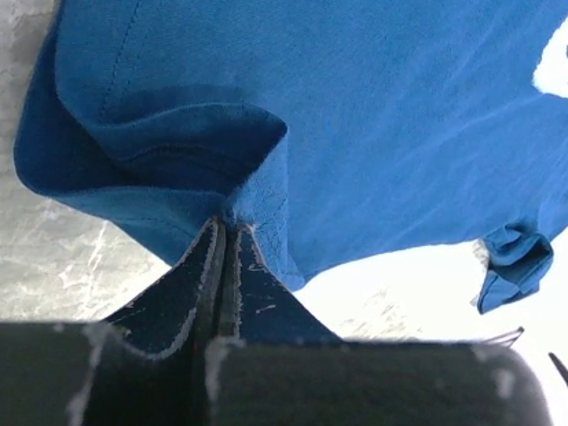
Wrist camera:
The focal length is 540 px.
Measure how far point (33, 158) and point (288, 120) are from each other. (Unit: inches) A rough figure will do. ~4in.
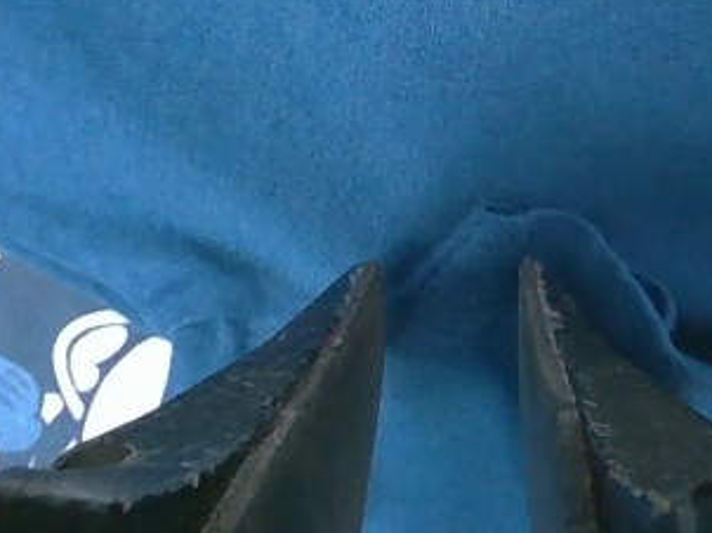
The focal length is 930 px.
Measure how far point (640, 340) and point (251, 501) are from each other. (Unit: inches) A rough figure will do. ~4in.
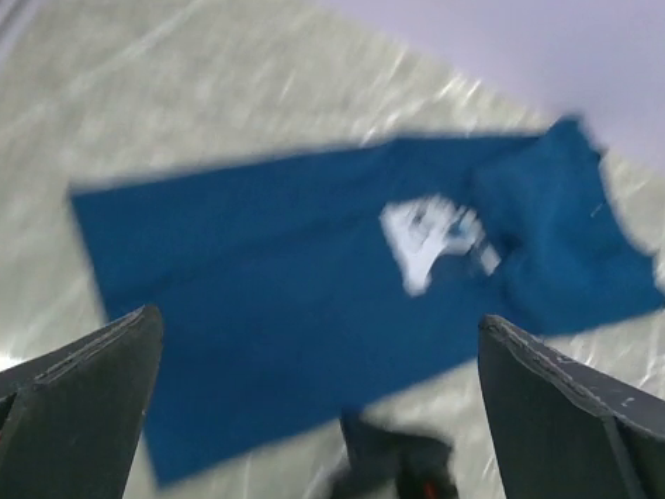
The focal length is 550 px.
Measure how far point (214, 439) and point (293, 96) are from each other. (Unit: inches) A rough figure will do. ~13in.
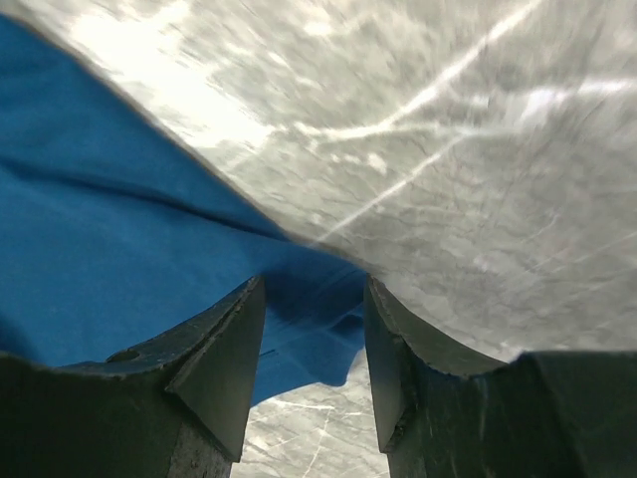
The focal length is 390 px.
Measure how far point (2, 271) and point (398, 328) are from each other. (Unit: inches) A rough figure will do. ~9in.
